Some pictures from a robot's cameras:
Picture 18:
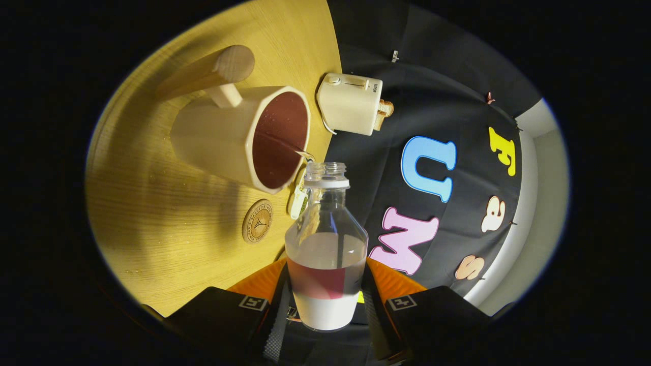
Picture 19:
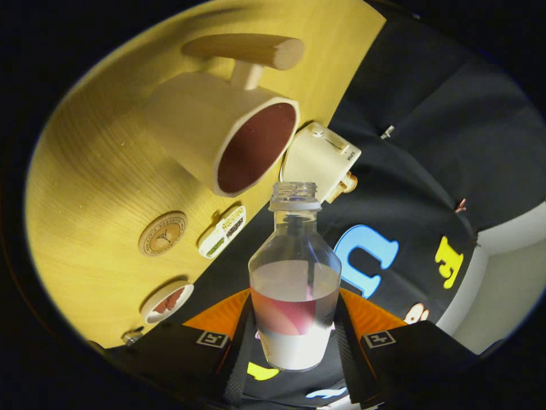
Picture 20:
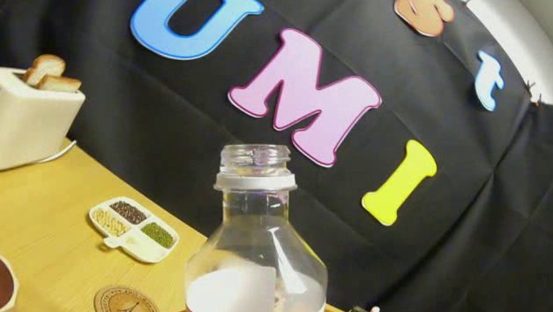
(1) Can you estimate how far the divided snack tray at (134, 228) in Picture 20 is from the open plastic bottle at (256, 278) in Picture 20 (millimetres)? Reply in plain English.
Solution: 396mm
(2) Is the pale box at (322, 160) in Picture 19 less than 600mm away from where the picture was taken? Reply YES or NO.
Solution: YES
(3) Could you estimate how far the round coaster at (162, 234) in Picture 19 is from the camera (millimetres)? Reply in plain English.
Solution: Maybe 216mm.
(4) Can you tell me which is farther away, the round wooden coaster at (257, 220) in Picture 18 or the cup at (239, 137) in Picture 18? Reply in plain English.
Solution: The round wooden coaster is further.
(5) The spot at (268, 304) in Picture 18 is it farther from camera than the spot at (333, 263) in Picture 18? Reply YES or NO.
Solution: NO
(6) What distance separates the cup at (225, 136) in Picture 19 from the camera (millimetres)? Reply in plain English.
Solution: Close to 82mm.
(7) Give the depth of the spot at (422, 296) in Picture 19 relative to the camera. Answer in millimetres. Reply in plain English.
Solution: I'd estimate 619mm.
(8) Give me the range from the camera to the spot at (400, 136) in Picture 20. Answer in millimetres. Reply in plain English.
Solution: 802mm.
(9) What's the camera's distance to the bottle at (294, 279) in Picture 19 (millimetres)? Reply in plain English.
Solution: 92mm from the camera.
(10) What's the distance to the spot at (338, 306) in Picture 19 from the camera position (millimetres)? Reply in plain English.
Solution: I'd estimate 103mm.
